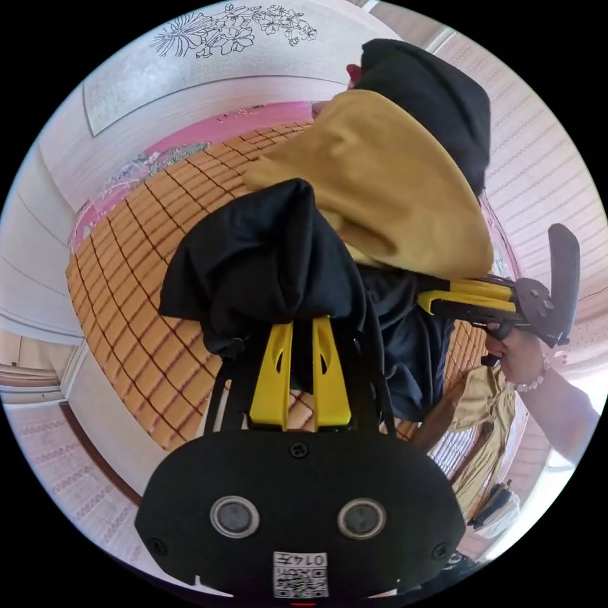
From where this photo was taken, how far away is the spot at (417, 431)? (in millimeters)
187

